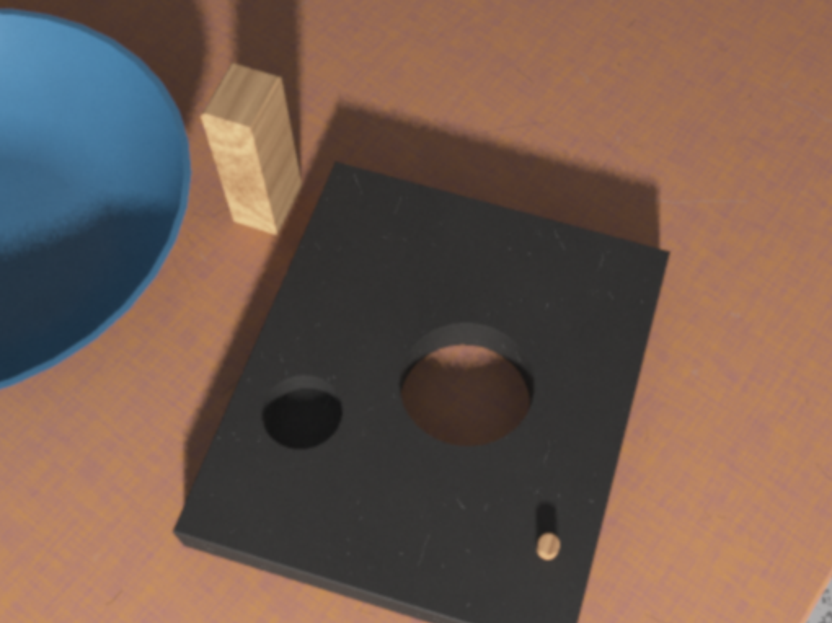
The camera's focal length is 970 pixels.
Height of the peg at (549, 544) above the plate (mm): 6
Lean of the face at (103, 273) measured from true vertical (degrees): 63
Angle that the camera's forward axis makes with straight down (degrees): 29
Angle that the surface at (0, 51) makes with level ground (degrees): 49
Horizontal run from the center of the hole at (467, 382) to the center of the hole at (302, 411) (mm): 63
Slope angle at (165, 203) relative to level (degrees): 48
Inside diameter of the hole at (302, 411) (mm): 30
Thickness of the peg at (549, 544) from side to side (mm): 7
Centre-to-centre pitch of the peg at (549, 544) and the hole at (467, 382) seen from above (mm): 70
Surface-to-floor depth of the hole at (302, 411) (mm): 11
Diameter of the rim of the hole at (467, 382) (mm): 52
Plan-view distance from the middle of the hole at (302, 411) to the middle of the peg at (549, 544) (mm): 103
